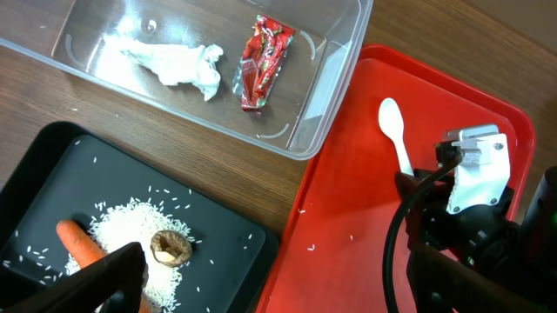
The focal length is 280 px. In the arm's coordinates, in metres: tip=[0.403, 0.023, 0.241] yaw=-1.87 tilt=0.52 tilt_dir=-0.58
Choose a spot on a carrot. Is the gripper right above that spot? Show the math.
Carrot: at (78, 247)
Where the gripper would land: (246, 194)
Gap right in the picture ~ -0.174 m
Gap up in the picture ~ -0.053 m
Picture right, in the arm's axes = (cos(yaw), sin(yaw)) = (cos(-1.87), sin(-1.87)) = (-0.295, -0.956)
Picture up, in the arm's axes = (-sin(yaw), cos(yaw)) = (0.956, -0.295)
Move = gap right * picture right + gap up * picture up = -0.174 * (-0.295, -0.956) + (-0.053) * (0.956, -0.295) = (0.001, 0.182) m
Target = tip + move = (0.403, 0.023) + (0.001, 0.182) = (0.404, 0.205) m
Distance to move = sqrt(0.001**2 + 0.182**2) = 0.182 m
Lined up (within 0.02 m)? 0.182 >= 0.02, so no
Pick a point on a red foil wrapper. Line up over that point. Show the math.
Red foil wrapper: at (266, 61)
Where the gripper would land: (246, 194)
Gap right in the picture ~ 0.021 m
Gap up in the picture ~ 0.156 m
Picture right, in the arm's axes = (cos(yaw), sin(yaw)) = (cos(-1.87), sin(-1.87)) = (-0.295, -0.956)
Picture up, in the arm's axes = (-sin(yaw), cos(yaw)) = (0.956, -0.295)
Move = gap right * picture right + gap up * picture up = 0.021 * (-0.295, -0.956) + 0.156 * (0.956, -0.295) = (0.143, -0.066) m
Target = tip + move = (0.403, 0.023) + (0.143, -0.066) = (0.546, -0.043) m
Distance to move = sqrt(0.143**2 + (-0.066)**2) = 0.157 m
Lined up before the move (within 0.02 m)? 0.157 >= 0.02, so no
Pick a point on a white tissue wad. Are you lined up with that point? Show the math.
White tissue wad: at (179, 63)
Where the gripper would land: (246, 194)
Gap right in the picture ~ -0.075 m
Gap up in the picture ~ 0.142 m
Picture right, in the arm's axes = (cos(yaw), sin(yaw)) = (cos(-1.87), sin(-1.87)) = (-0.295, -0.956)
Picture up, in the arm's axes = (-sin(yaw), cos(yaw)) = (0.956, -0.295)
Move = gap right * picture right + gap up * picture up = -0.075 * (-0.295, -0.956) + 0.142 * (0.956, -0.295) = (0.158, 0.030) m
Target = tip + move = (0.403, 0.023) + (0.158, 0.030) = (0.561, 0.053) m
Distance to move = sqrt(0.158**2 + 0.030**2) = 0.161 m
Lined up (within 0.02 m)? 0.161 >= 0.02, so no
